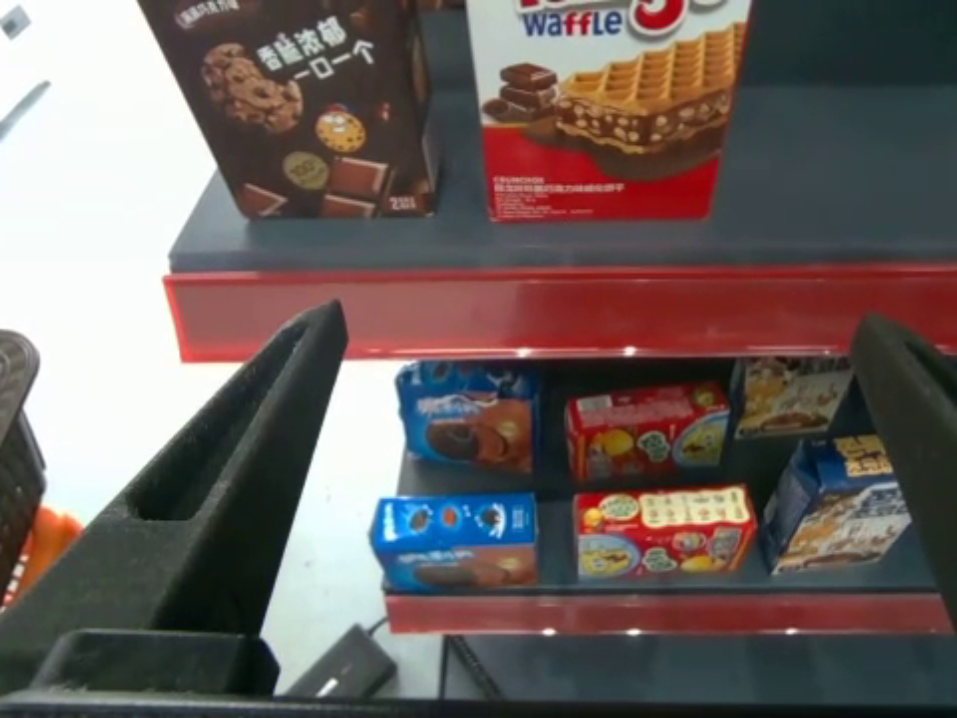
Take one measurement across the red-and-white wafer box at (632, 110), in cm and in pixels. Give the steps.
Real span ≈ 9.1 cm
Edges: (479, 110), (730, 110)
Span in pixels = 730 - 479 = 251 px
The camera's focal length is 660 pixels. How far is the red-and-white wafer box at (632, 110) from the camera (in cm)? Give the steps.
Depth = focal length × real span / span in pixels = 660 × 9.1 / 251 = 23.9 cm
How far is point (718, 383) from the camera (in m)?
0.557
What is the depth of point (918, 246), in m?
0.259
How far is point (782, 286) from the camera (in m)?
0.254
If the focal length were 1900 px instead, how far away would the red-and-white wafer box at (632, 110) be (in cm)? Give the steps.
Depth = focal length × real span / span in pixels = 1900 × 9.1 / 251 = 68.9 cm
